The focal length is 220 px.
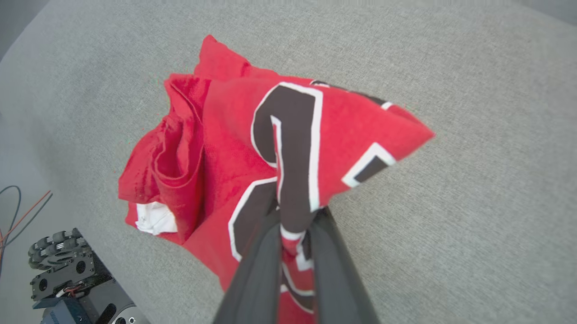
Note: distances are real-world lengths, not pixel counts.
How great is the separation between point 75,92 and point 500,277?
1.621 ft

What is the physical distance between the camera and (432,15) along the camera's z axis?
0.220 meters

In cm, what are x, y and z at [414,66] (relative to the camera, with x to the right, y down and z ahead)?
(11.9, -8.8, 20.3)

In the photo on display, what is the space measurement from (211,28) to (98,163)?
0.206m

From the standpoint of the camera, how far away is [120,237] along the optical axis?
0.231 m

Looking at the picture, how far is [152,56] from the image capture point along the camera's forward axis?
0.266 metres

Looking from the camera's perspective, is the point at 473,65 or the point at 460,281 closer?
the point at 460,281

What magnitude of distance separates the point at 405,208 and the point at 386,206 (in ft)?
0.046

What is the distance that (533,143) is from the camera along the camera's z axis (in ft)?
0.556

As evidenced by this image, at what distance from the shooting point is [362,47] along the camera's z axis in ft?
0.711

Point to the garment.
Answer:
(235, 148)

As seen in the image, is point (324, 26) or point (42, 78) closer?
point (324, 26)

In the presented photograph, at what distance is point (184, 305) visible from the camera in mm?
199

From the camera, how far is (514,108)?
18.0 centimetres

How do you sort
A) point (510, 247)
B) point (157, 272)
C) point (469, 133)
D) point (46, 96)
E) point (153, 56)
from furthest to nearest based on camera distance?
point (46, 96), point (153, 56), point (157, 272), point (469, 133), point (510, 247)

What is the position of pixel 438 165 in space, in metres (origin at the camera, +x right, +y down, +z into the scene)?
(0.122, 0.004, 0.176)

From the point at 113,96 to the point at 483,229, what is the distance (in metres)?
0.397

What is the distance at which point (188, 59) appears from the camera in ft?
0.825
